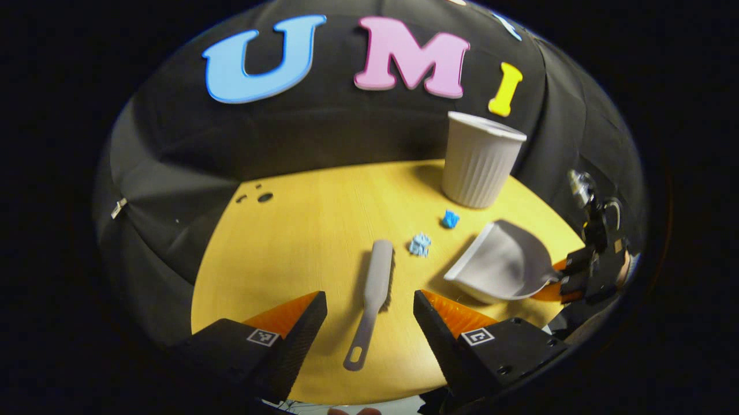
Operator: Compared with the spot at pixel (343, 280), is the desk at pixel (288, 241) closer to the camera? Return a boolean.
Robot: False
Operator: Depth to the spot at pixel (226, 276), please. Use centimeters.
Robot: 24.0 cm, roughly.
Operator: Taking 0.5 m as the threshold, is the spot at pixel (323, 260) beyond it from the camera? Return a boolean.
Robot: False
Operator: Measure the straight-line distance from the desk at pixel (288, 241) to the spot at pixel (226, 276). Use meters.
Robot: About 0.151 m.
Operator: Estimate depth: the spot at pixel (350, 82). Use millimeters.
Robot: I'd say 294 mm.
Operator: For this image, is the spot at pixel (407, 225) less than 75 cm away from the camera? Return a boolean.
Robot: True
